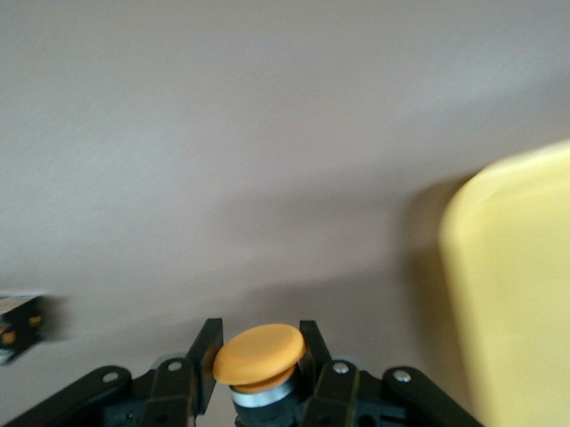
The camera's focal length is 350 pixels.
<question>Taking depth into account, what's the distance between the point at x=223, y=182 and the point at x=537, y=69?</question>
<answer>approx. 21.0 centimetres</answer>
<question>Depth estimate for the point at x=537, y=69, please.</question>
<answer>approx. 21.6 centimetres</answer>
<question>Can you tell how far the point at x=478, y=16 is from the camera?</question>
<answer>approx. 21.1 centimetres</answer>
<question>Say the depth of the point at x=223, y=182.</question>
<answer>approx. 21.5 centimetres</answer>
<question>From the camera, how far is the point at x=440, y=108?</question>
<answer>approx. 21.6 centimetres</answer>
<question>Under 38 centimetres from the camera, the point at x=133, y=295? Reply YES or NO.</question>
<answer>YES</answer>
